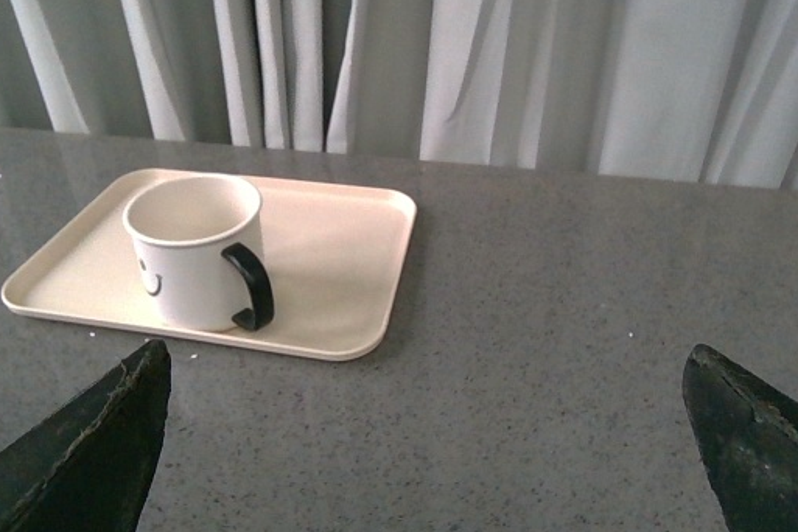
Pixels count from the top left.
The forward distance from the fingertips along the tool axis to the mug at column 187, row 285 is 10.5 in.
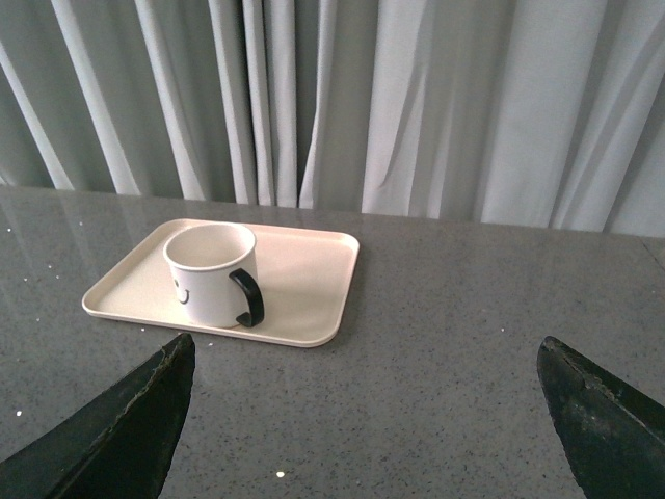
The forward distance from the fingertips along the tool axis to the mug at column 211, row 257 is 13.4 in.
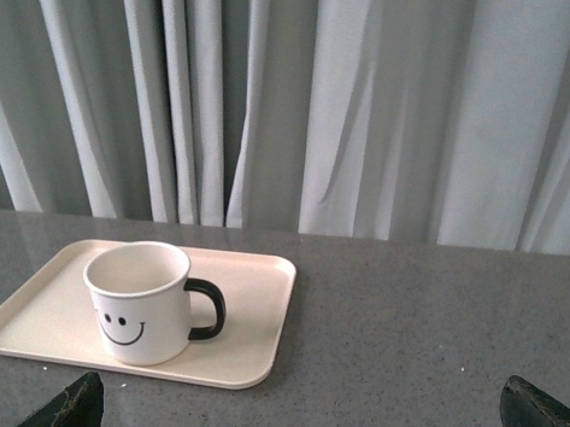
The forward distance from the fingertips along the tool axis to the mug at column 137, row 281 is 13.6 in.
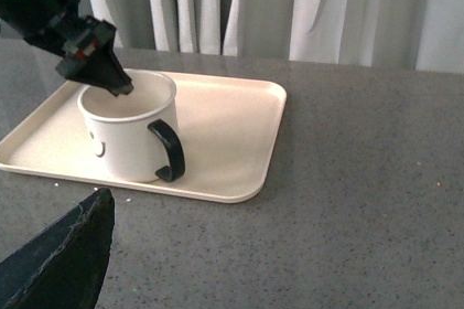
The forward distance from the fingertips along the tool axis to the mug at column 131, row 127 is 10.3 in.
